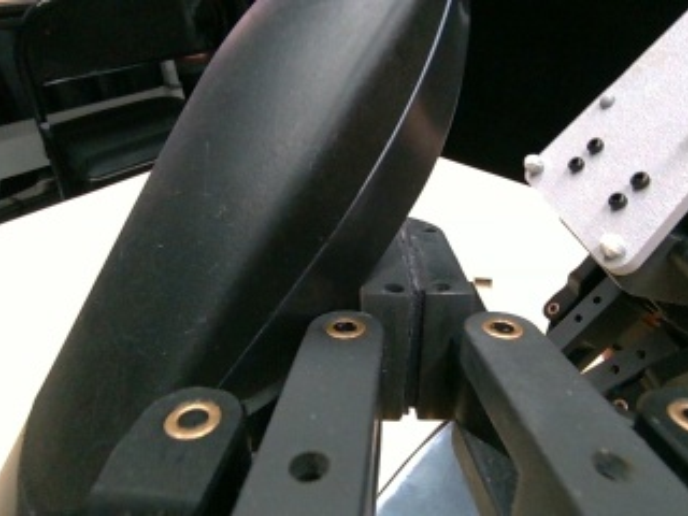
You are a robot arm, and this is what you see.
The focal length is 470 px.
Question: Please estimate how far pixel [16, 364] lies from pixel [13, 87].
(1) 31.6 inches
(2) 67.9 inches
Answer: 2

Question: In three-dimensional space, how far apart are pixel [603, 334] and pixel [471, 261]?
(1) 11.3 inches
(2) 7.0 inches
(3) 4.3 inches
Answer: 2

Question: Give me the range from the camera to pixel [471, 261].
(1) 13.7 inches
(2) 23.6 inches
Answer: 1

